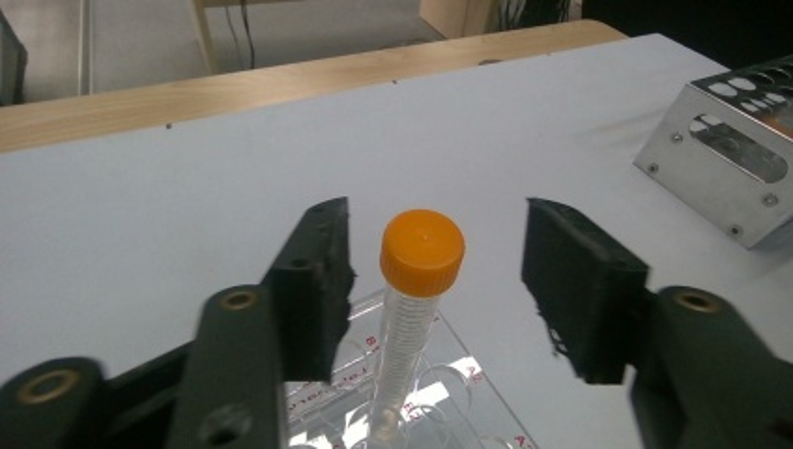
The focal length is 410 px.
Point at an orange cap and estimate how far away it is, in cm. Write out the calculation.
Location: (421, 247)
Opposite edges: (422, 210), (422, 296)
Apparent span = 296 - 210 = 86 px
True span ≈ 2.2 cm
Distance from the camera = focal length × true span / apparent span = 410 × 2.2 / 86 = 10.5 cm
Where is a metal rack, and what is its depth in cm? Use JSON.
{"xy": [739, 159], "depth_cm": 27.2}
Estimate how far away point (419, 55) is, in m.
0.474
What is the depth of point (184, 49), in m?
1.745
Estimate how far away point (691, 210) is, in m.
0.302
